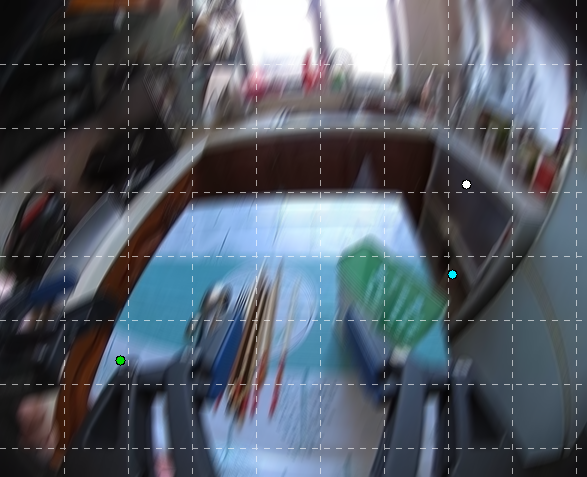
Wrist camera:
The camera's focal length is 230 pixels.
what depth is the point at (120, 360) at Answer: Around 0.314 meters.
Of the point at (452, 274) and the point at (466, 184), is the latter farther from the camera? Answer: No.
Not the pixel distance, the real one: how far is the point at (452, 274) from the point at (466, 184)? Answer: Around 0.421 meters.
